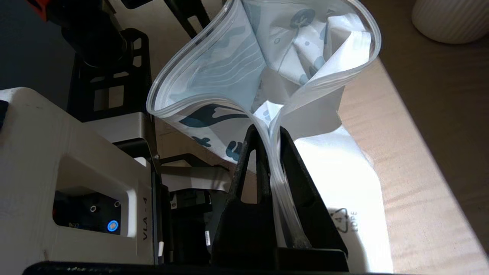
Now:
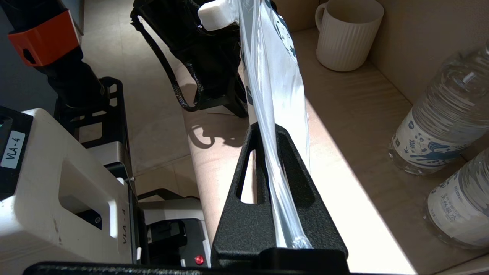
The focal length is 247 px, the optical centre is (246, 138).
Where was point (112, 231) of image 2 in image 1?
[130, 228]
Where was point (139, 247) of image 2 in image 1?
[161, 241]
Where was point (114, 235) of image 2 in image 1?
[132, 233]
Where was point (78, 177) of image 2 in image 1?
[86, 171]
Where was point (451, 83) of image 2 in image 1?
out of view
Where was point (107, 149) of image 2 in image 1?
[129, 120]
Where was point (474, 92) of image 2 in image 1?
out of view
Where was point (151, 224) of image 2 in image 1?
[176, 190]
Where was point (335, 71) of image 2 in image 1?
[436, 43]
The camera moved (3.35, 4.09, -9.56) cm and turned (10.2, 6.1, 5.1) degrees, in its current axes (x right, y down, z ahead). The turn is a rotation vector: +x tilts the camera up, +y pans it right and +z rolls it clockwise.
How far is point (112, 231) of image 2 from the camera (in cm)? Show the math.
Match in image 1: (130, 228)
Lens distortion: small
Without the rotation = (130, 228) rotated by (-10.2, -6.1, -5.1) degrees = (95, 303)
Parallax in y = 303 - 231 = 72 px
Pixels from centre = 303 - 138 = 165 px
Depth = (focal length * move down - pixels from centre * move ahead) / parallax = (247 * 4.09 - 165 * (-9.56)) / 72 = (1010.23 - (-1577.4)) / 72 = 2587.63 / 72 = 35.9 cm
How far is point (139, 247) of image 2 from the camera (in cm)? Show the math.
Match in image 1: (161, 241)
Lens distortion: small
Without the rotation = (161, 241) rotated by (-10.2, -6.1, -5.1) degrees = (133, 314)
Parallax in y = 314 - 247 = 67 px
Pixels from centre = 314 - 138 = 176 px
Depth = (focal length * move down - pixels from centre * move ahead) / parallax = (247 * 4.09 - 176 * (-9.56)) / 67 = (1010.23 - (-1682.56)) / 67 = 2692.79 / 67 = 40.2 cm
